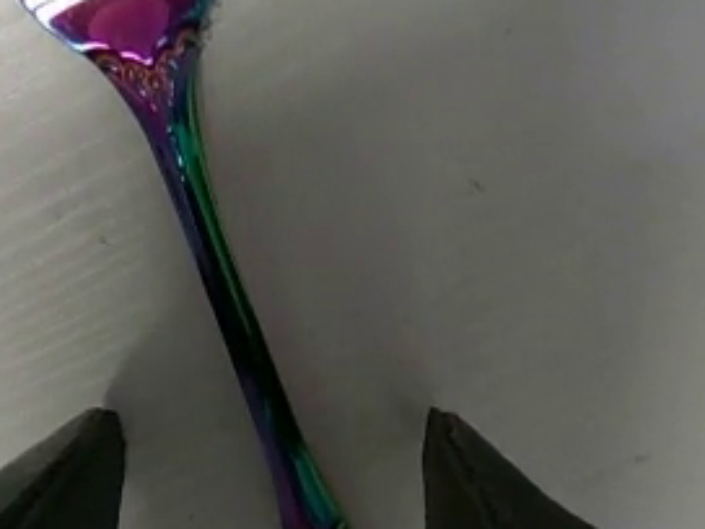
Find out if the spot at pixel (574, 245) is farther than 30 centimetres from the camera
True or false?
false
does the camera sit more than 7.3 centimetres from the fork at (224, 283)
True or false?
true
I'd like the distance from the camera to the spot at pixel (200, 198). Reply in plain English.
I'd estimate 13.1 centimetres.
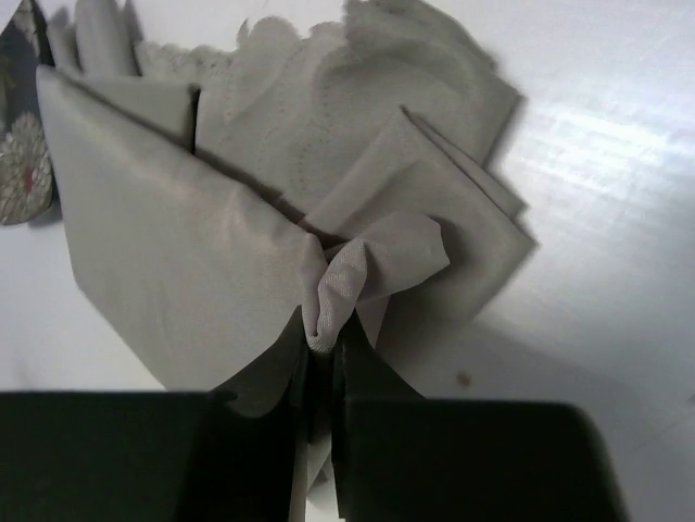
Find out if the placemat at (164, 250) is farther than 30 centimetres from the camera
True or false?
false
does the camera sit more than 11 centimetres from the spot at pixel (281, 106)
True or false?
true
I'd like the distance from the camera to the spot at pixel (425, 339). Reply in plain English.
I'd estimate 17.7 centimetres.
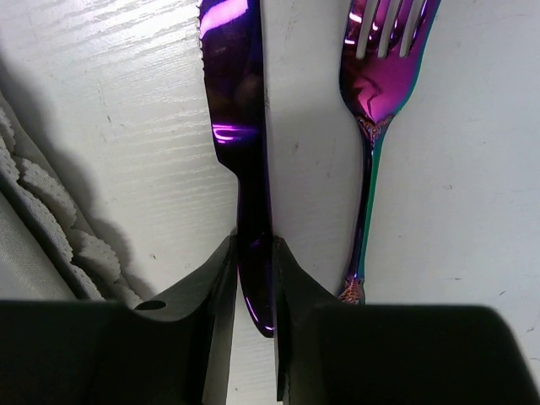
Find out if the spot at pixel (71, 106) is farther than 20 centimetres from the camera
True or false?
false
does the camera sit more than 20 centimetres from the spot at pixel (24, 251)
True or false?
false
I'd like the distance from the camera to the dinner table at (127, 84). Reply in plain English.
I'd estimate 11.4 centimetres.
